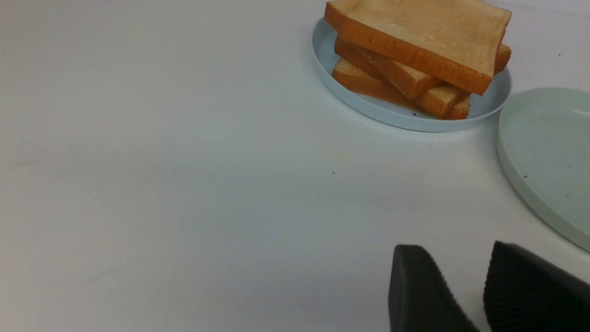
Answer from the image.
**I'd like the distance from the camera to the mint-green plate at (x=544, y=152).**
34.6 centimeters.

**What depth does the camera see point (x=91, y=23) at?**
38.8 centimeters.

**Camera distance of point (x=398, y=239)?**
26.9 centimeters.

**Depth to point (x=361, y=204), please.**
28.5 centimeters.

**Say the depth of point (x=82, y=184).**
26.5 centimeters.

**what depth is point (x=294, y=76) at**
37.5 centimeters.

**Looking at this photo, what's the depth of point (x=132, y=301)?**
21.9 centimeters.

